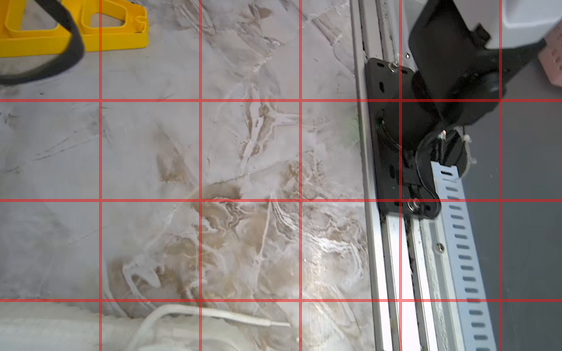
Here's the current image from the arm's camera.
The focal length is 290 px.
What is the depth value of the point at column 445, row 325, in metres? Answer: 0.259
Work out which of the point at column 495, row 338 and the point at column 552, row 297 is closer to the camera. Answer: point at column 495, row 338
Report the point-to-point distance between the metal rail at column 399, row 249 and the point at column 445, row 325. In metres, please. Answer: 0.079
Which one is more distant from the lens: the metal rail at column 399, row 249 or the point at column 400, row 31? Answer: point at column 400, row 31
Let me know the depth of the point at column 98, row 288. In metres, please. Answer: 0.205
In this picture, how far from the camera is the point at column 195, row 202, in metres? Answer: 0.251
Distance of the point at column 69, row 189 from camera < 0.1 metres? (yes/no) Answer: No.
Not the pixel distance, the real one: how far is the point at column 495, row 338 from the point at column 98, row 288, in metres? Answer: 0.364
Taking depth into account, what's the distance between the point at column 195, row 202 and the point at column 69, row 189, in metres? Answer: 0.093
